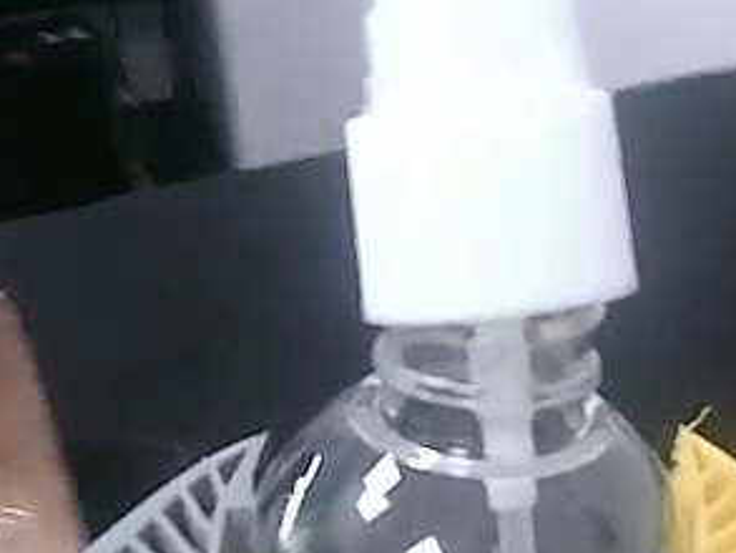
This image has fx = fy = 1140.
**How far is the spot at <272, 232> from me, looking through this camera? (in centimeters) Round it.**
50

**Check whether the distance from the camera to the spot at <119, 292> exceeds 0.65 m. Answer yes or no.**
no

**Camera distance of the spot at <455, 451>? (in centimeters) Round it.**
10

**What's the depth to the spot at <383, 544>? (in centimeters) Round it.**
10

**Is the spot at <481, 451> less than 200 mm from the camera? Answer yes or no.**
yes

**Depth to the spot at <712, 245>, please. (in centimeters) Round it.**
47

